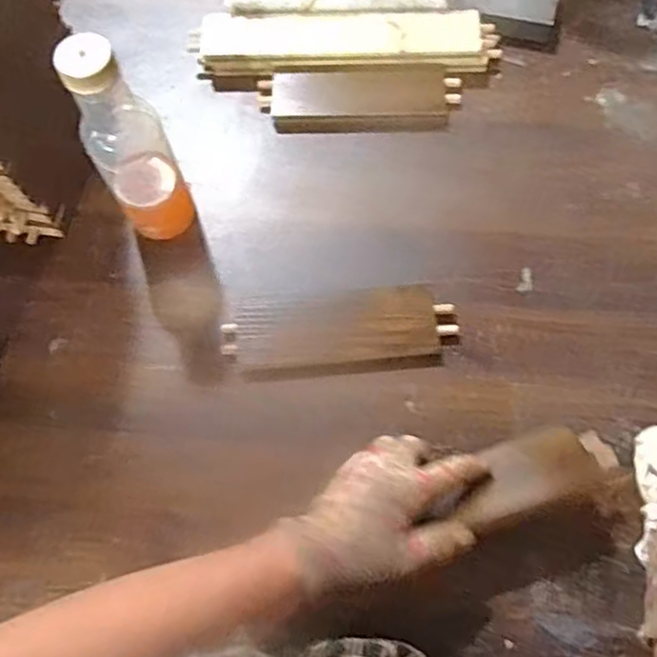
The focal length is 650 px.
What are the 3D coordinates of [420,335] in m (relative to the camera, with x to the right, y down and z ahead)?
(0.082, 0.006, 0.576)

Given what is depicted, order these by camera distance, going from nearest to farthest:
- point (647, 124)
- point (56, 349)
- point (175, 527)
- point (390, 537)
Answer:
point (390, 537), point (175, 527), point (56, 349), point (647, 124)

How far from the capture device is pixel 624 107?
2.159 ft

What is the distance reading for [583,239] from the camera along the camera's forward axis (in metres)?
0.610

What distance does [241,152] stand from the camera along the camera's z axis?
0.661 m

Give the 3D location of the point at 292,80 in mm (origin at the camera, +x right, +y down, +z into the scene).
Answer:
(-36, -253, 667)

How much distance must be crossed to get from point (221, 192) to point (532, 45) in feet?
1.203

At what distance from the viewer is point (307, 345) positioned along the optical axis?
58.0 cm

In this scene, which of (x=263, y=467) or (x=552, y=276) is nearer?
(x=263, y=467)

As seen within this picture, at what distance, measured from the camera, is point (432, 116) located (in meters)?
0.660

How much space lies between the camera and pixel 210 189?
2.112ft

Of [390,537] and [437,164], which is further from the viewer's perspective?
[437,164]

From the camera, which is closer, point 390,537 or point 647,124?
point 390,537

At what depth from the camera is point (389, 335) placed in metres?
0.578

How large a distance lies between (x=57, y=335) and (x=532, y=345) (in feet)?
1.396

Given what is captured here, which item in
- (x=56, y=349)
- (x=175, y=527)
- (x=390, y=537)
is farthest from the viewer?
(x=56, y=349)

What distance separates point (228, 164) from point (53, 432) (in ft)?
0.988

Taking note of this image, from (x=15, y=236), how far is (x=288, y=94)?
298 mm

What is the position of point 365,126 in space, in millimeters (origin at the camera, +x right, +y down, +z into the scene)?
(38, -205, 662)

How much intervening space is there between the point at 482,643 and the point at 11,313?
0.498m

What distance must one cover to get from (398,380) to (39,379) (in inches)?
12.41

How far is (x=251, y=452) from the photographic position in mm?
549

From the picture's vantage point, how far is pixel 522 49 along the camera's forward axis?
2.267 feet
